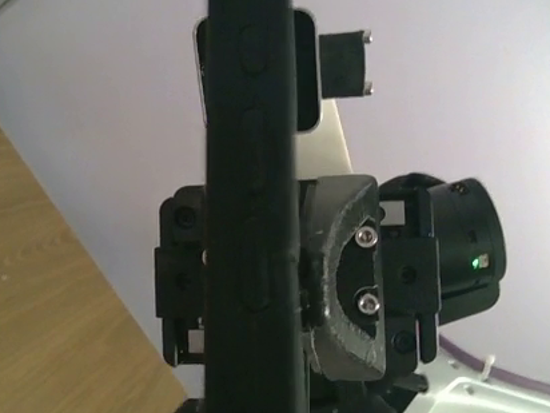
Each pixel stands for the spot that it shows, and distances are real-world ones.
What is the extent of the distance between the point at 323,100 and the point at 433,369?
0.196 meters

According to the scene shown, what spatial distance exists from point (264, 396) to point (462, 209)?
21.5 centimetres

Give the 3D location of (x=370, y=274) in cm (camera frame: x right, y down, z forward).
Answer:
(3.0, 2.2, 16.4)

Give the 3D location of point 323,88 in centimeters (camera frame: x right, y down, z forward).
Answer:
(1.7, -4.2, 19.0)

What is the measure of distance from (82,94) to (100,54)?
6.0 cm

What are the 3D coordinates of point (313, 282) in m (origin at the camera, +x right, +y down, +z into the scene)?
(0.008, 0.015, 0.105)

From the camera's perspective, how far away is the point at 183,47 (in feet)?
2.292

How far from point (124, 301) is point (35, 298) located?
21.3 cm

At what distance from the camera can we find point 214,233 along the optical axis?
0.210 feet

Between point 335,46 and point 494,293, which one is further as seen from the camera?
point 494,293

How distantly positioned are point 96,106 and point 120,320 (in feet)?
0.959

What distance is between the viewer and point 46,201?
26.63 inches

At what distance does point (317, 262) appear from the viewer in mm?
107

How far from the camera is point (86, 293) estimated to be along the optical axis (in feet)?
2.095

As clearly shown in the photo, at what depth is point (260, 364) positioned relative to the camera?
66 millimetres

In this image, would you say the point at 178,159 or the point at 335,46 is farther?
the point at 178,159

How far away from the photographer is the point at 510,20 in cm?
63.8

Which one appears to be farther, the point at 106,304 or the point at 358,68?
the point at 106,304

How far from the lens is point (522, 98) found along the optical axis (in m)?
0.650

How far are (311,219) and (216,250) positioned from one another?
65 mm

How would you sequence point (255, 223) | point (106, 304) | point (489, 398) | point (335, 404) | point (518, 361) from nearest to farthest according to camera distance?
point (255, 223) < point (335, 404) < point (489, 398) < point (106, 304) < point (518, 361)

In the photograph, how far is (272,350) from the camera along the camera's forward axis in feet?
0.214

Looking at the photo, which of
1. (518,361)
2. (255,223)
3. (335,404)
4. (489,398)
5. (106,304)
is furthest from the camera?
(518,361)
